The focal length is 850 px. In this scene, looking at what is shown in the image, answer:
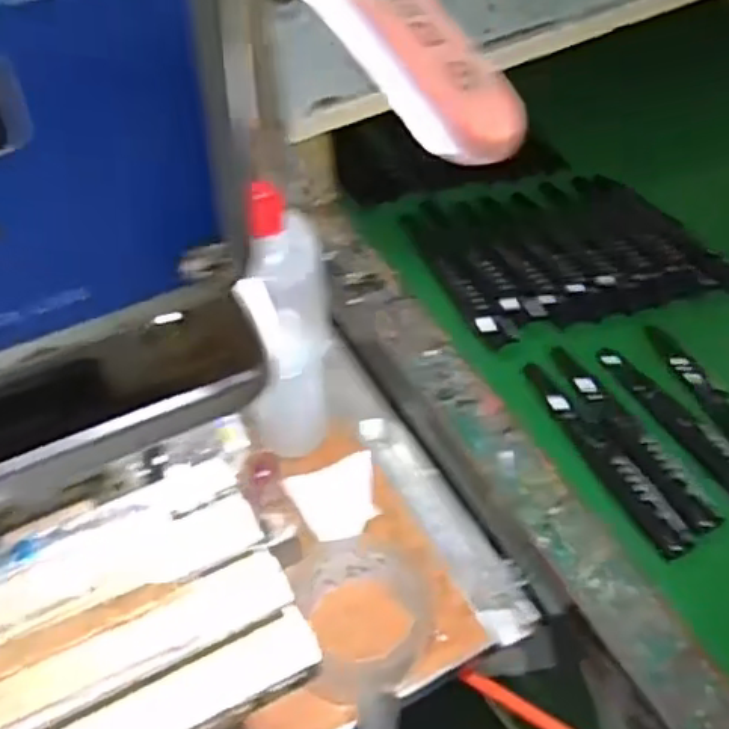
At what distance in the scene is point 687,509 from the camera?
1.863ft

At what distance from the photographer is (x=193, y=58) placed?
0.444ft

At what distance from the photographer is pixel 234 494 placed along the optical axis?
44.2 centimetres

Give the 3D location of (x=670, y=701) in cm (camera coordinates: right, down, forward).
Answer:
(17.6, 19.3, 49.3)

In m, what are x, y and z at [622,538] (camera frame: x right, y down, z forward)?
(0.179, 0.120, 0.588)

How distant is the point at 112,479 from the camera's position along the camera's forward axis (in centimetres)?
49.2

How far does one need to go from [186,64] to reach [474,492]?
1.735 feet

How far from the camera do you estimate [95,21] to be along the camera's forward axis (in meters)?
0.123

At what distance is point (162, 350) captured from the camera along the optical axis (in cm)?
20.9

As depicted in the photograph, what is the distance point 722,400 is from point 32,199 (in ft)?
1.906

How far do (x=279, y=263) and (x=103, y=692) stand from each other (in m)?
0.373

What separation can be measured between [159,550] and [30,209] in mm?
283

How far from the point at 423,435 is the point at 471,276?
0.142m

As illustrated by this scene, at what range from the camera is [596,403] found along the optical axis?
63.5 cm

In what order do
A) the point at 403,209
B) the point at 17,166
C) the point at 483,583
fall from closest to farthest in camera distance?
the point at 17,166 < the point at 483,583 < the point at 403,209

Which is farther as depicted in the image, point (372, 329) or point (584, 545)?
point (372, 329)

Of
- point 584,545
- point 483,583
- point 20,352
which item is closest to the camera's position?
point 20,352

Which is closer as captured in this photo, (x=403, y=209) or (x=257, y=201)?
(x=257, y=201)

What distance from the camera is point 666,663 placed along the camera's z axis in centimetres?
50.8

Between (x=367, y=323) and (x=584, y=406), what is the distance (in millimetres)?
188

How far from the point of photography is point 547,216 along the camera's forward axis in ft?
2.574

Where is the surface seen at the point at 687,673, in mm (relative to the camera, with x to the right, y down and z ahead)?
(189, 180, 499)

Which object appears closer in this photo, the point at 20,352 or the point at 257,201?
the point at 20,352
